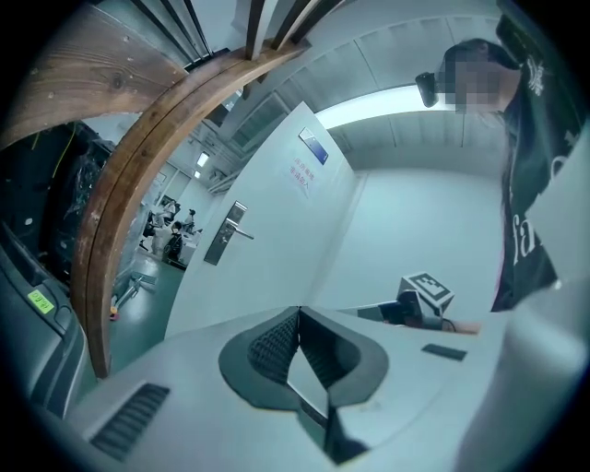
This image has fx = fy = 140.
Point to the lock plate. (227, 231)
